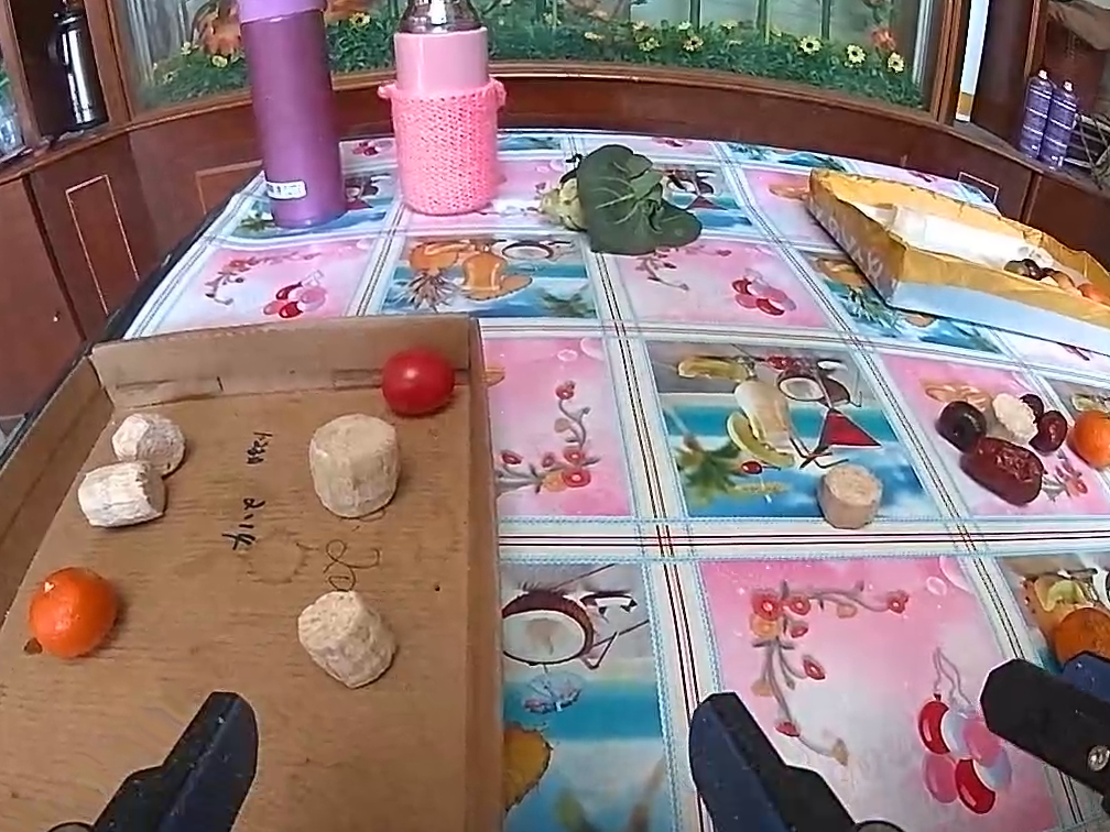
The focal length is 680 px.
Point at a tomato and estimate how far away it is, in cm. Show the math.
Location: (419, 380)
Edges: (418, 348), (418, 417)
Apparent span = 417 - 348 = 69 px
Actual span ≈ 3.1 cm
Depth = focal length · actual span / apparent span = 680 · 3.1 / 69 = 30.6 cm
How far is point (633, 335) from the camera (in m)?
0.350
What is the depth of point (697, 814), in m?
0.178
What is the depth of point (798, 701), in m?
0.201
